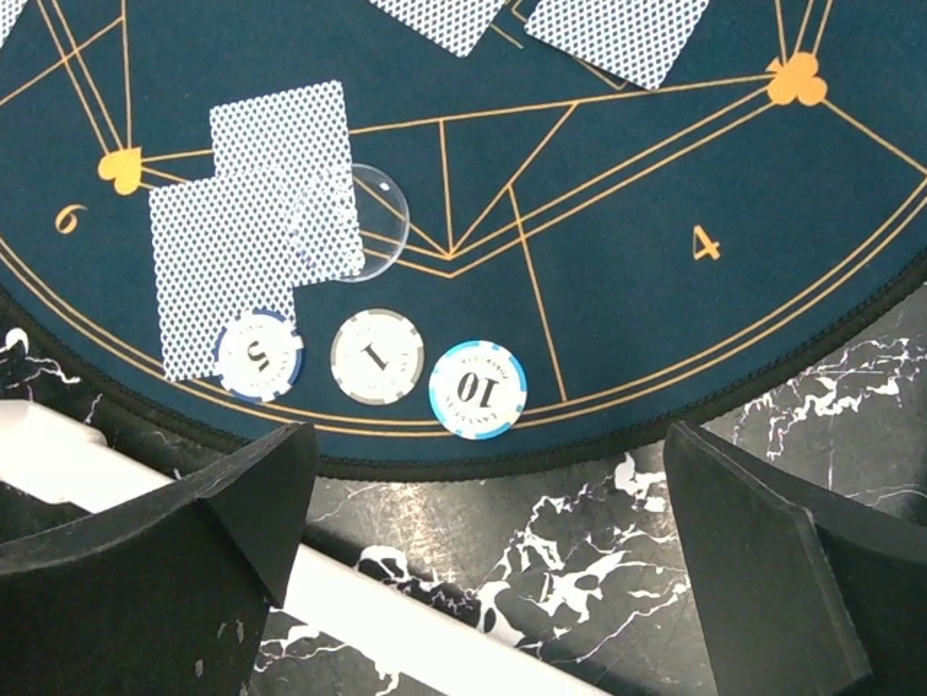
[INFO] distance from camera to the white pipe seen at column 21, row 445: 25.0 centimeters
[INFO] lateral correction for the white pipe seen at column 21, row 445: Left: 18.9 centimeters
